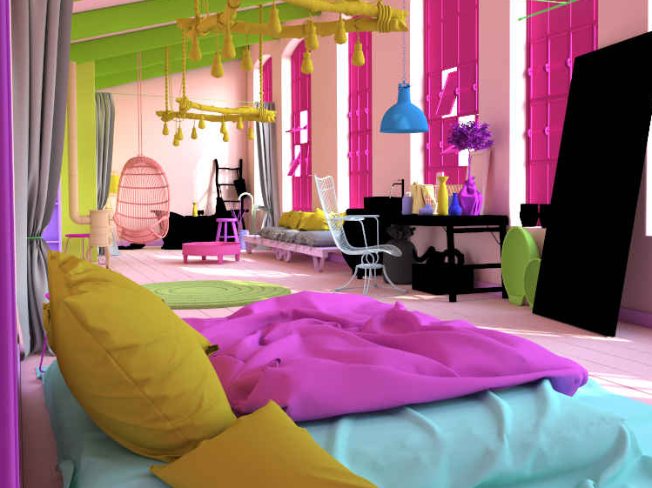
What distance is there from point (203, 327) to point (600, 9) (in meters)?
4.42

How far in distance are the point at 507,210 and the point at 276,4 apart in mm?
5860

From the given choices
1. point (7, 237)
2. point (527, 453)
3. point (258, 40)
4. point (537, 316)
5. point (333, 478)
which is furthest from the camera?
point (258, 40)

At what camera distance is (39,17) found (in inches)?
201

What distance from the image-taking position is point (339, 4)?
567cm

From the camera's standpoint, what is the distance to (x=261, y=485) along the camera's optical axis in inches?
83.6

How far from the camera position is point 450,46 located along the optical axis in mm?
8870

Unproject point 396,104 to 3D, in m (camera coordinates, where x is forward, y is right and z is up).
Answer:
(8.11, 0.74, 1.47)

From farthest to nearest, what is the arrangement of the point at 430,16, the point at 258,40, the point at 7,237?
the point at 258,40
the point at 430,16
the point at 7,237

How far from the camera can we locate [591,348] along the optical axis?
5154 mm

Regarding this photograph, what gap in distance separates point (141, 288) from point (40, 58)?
3070 mm

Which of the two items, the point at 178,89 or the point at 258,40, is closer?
the point at 258,40

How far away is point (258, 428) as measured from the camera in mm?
2322

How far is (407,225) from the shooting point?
8815 mm

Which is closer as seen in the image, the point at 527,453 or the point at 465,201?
the point at 527,453

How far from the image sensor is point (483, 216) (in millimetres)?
7428

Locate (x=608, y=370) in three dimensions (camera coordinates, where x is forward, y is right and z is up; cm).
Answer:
(453, 165, -74)

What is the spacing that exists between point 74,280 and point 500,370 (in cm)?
172

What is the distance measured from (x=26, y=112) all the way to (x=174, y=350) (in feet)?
10.8

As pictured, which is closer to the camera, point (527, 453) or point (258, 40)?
point (527, 453)

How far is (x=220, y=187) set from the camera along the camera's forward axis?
15857mm

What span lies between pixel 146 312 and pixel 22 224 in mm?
3012

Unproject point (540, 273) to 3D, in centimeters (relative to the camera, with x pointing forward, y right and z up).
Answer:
(660, 183, -25)
